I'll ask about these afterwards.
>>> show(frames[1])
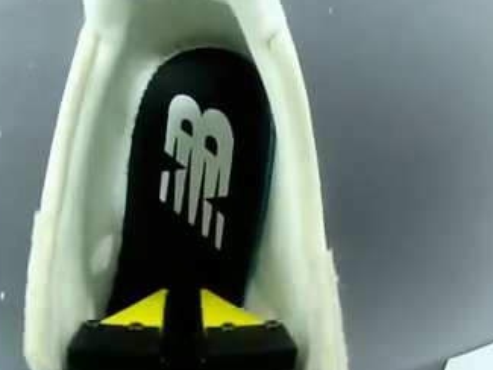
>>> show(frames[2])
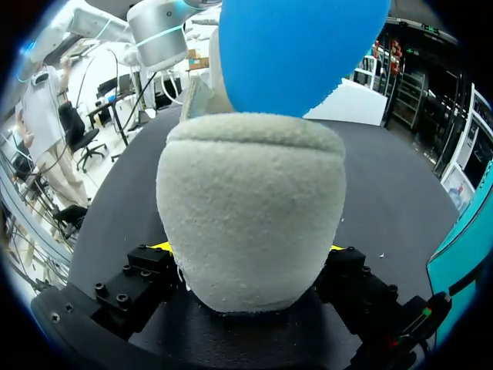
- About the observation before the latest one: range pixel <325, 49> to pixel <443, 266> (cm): 15.4
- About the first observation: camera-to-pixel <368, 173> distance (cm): 17.3
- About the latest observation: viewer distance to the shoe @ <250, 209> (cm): 4.4
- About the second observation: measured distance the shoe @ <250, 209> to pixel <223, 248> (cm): 1.7
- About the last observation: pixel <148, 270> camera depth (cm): 6.1
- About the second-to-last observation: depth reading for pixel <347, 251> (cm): 17.1
